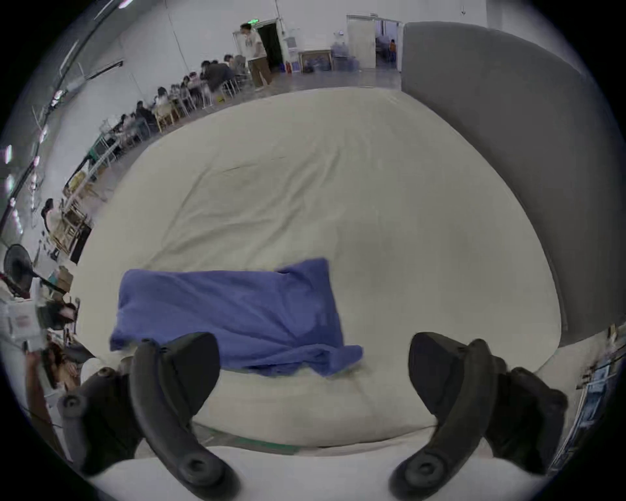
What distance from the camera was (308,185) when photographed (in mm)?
404

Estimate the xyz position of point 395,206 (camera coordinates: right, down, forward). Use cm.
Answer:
(17.0, -9.1, 35.2)

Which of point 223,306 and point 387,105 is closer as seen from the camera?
point 223,306

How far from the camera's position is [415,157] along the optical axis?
432 mm

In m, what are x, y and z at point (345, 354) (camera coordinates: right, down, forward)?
(0.042, 0.134, 0.215)

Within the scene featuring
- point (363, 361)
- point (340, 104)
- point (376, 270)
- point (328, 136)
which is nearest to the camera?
point (363, 361)

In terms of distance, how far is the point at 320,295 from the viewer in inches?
10.79

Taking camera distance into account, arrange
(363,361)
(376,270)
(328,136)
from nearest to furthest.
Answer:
(363,361) < (376,270) < (328,136)

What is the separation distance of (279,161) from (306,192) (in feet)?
0.516

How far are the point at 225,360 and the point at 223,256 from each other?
19.3 cm

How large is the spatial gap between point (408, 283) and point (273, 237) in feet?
0.826

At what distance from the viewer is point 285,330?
25.2 centimetres

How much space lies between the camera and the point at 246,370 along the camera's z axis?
0.233 m

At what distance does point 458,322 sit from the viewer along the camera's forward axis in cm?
23.0

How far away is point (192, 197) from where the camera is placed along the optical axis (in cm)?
44.8

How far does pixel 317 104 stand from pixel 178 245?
2.644ft

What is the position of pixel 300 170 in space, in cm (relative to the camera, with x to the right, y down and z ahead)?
(-3.1, -20.0, 43.4)

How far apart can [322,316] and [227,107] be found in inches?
166.22

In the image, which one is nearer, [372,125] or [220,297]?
[220,297]

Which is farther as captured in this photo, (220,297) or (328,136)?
(328,136)

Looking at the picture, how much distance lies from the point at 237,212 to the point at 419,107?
979mm

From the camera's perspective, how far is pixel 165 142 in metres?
0.867

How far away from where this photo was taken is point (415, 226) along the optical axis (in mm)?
325
